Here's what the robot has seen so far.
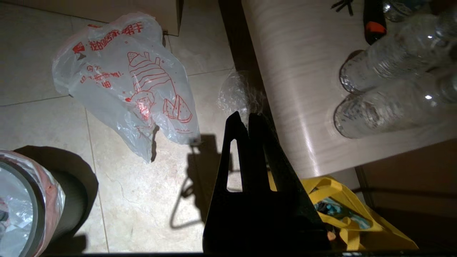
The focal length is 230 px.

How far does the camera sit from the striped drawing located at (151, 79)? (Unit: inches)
26.5
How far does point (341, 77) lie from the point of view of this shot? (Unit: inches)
17.5
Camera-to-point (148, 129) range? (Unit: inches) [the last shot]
24.7
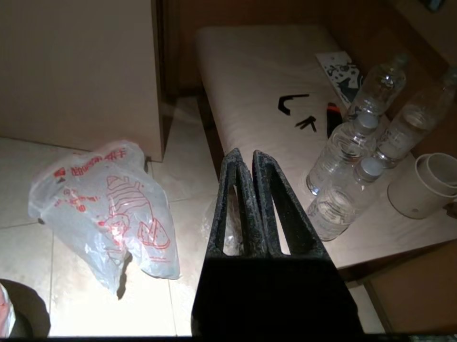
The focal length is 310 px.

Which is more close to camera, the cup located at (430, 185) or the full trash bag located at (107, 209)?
cup
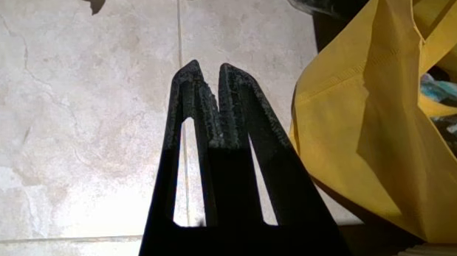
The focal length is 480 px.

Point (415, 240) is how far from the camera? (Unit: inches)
27.4
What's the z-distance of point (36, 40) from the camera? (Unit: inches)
27.6
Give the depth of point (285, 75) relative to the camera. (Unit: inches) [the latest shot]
29.1
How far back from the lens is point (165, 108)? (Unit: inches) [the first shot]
26.6
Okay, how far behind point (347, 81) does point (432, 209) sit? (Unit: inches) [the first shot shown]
7.2
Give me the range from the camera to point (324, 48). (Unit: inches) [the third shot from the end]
17.8
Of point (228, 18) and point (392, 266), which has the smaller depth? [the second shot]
point (392, 266)
